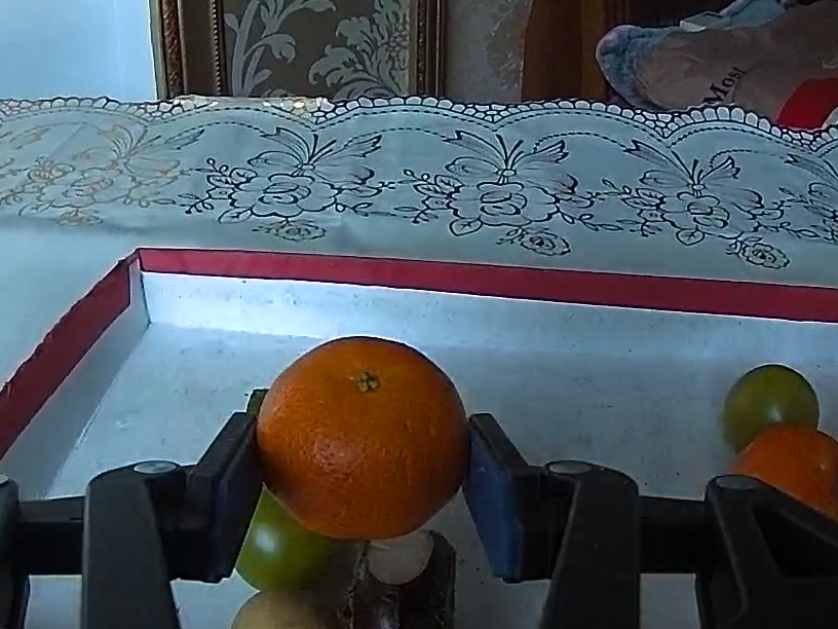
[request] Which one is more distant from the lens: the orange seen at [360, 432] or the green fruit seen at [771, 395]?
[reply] the green fruit
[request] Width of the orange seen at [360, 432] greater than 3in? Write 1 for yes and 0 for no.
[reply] 0
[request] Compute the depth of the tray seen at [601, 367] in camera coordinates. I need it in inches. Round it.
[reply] approximately 11in
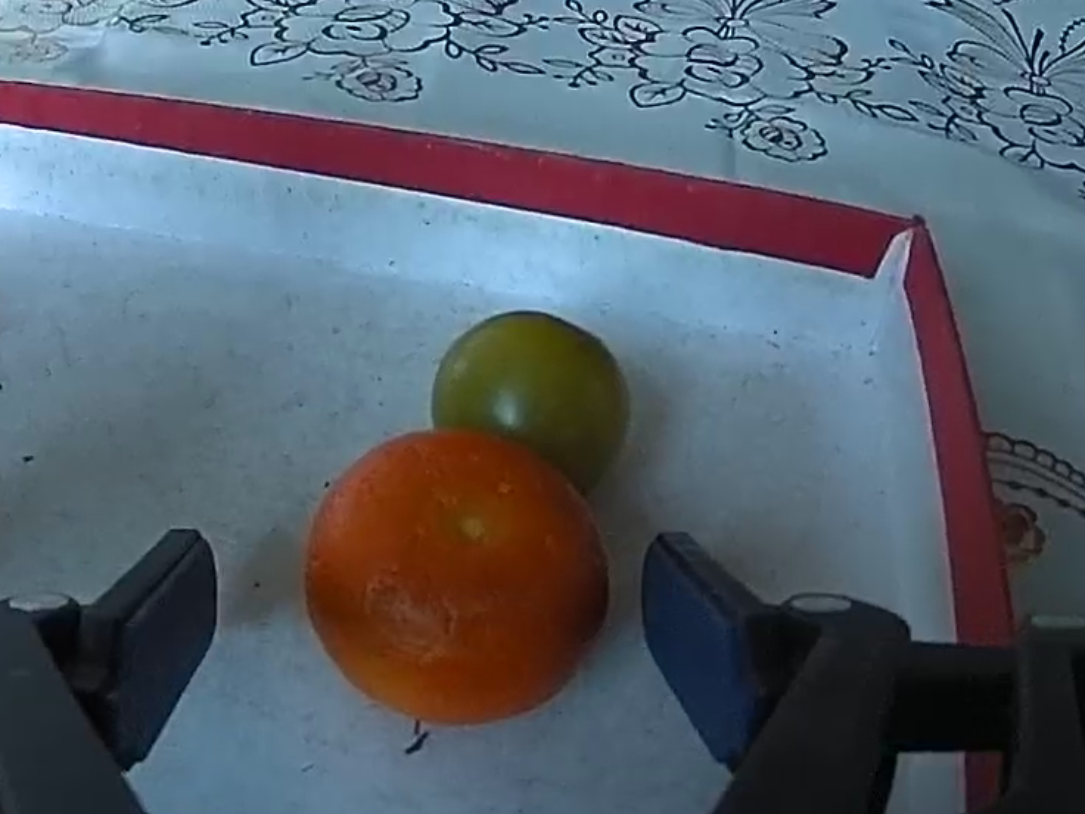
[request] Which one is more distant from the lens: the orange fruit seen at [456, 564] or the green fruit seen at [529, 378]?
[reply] the green fruit
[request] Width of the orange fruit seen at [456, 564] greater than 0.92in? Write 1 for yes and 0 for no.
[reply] 1
